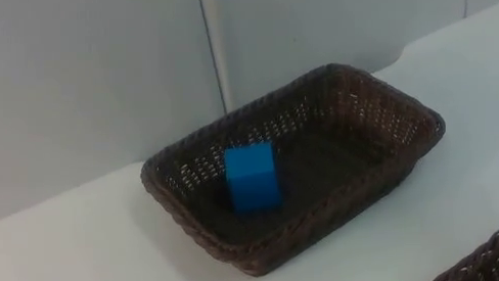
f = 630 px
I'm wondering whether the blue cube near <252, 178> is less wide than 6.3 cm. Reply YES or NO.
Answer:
YES
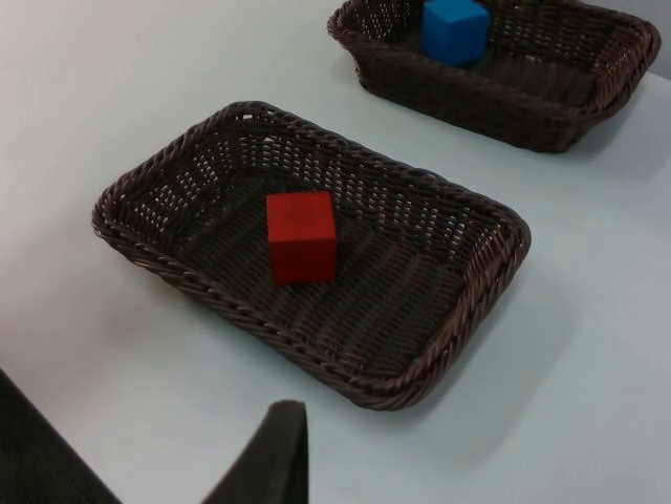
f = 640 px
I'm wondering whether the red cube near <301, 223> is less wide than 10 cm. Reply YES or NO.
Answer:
YES
